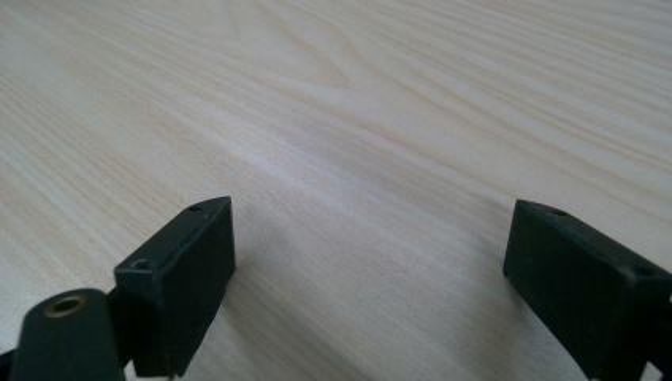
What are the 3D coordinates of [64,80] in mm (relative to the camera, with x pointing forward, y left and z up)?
(146, 116, 48)

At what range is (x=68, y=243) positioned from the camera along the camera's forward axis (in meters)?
0.111

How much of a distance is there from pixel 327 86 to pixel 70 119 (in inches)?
4.08

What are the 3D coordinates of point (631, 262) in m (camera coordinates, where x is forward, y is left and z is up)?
(0.060, -0.052, -0.013)

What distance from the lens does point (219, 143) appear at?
0.129 metres

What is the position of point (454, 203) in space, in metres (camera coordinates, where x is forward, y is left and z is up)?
(0.116, -0.040, -0.004)

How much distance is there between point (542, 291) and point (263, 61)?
0.133 metres

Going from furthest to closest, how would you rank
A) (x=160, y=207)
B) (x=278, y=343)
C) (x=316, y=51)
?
1. (x=316, y=51)
2. (x=160, y=207)
3. (x=278, y=343)

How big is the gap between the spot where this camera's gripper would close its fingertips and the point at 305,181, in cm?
2.4

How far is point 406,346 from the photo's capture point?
0.096 meters

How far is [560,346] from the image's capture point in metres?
0.095

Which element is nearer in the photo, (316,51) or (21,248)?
(21,248)

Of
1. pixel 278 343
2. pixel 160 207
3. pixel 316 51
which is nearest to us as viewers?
pixel 278 343

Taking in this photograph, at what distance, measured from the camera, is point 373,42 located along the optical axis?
15.5 centimetres

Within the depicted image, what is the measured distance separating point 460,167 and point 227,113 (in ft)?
0.299

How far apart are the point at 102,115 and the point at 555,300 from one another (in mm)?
164

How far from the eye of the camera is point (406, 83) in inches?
5.61

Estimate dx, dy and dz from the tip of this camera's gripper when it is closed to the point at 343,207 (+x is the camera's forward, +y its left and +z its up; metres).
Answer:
(0.004, 0.006, 0.003)

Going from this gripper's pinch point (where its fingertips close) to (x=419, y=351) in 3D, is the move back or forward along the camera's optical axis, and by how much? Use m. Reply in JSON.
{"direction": "back", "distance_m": 0.017}

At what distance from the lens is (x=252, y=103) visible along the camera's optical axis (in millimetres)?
138

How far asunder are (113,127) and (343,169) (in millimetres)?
92

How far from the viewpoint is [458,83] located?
5.59 inches

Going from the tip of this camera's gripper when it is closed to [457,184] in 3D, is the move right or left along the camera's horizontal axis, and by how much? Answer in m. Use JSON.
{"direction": "right", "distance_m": 0.034}

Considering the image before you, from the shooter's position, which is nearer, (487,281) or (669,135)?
(487,281)

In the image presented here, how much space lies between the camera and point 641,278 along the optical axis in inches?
2.21

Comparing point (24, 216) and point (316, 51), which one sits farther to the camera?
point (316, 51)

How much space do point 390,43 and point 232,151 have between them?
8.6 centimetres
